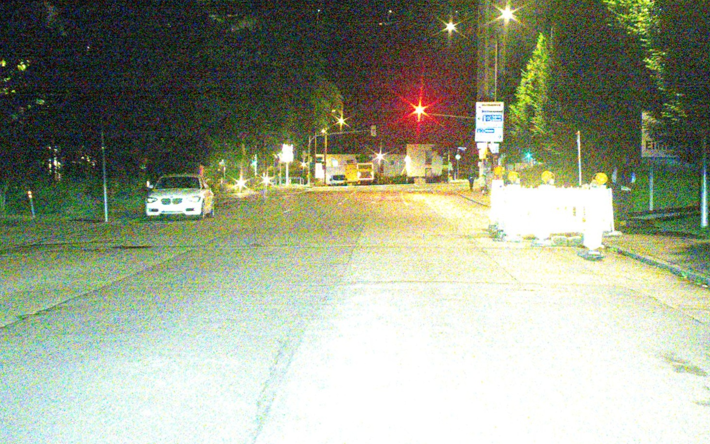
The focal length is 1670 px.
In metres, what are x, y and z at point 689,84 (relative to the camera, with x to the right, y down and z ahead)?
(6.55, -2.67, 32.63)

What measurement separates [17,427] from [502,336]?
617 centimetres

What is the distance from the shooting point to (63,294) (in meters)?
19.8

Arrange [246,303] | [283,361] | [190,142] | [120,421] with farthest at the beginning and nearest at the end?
1. [190,142]
2. [246,303]
3. [283,361]
4. [120,421]

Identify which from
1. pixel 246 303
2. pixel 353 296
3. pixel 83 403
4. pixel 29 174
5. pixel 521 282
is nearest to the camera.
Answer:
pixel 83 403

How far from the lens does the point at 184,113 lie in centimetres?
6999

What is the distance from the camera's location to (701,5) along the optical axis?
1159 inches

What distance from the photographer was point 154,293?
775 inches

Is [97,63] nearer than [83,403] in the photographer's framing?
No

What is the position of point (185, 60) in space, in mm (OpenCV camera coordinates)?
(-5840, -5535, 57842)

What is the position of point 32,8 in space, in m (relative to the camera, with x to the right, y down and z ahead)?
(-10.59, -6.97, 54.96)

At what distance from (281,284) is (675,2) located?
47.0ft

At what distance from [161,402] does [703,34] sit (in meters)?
23.5

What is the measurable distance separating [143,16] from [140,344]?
45161 mm

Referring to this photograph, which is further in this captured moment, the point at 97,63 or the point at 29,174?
the point at 97,63

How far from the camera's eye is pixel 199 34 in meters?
68.5

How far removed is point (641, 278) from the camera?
2281 centimetres

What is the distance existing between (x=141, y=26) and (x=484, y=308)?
39853mm

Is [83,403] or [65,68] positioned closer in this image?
[83,403]

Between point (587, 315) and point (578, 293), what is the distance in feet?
8.88

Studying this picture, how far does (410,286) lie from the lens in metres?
20.3

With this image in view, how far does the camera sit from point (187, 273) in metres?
23.5

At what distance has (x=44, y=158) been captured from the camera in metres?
51.0
